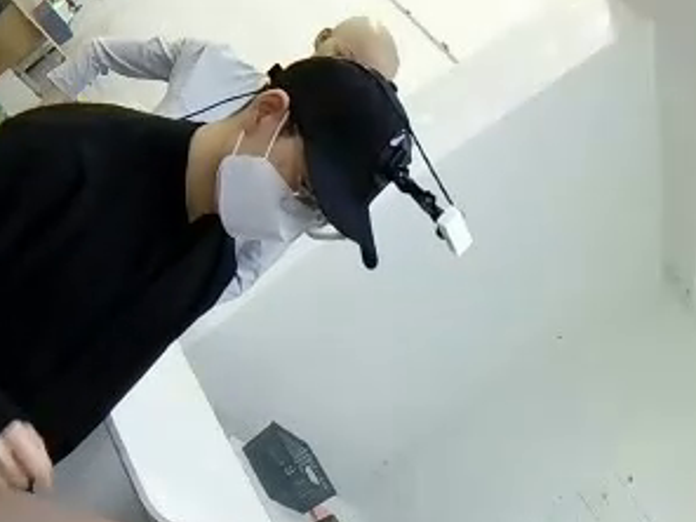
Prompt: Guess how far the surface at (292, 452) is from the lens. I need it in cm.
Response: Depth: 247.7 cm.

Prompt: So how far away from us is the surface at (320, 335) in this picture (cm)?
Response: Roughly 285.7 cm.

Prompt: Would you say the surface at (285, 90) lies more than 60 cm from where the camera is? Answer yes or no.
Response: Yes.

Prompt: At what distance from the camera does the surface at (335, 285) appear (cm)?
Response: The surface at (335, 285) sits about 269.3 cm away.

